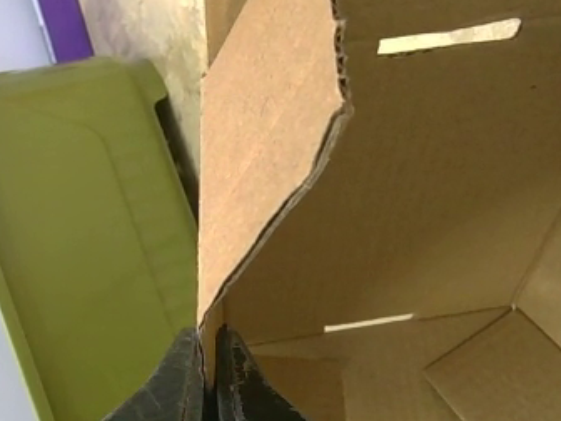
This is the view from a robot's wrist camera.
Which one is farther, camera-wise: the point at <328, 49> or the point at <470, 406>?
The point at <470, 406> lies farther out.

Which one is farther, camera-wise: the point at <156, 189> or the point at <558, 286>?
The point at <156, 189> lies farther out.

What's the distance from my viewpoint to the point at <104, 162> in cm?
Looks like 46.4 centimetres.

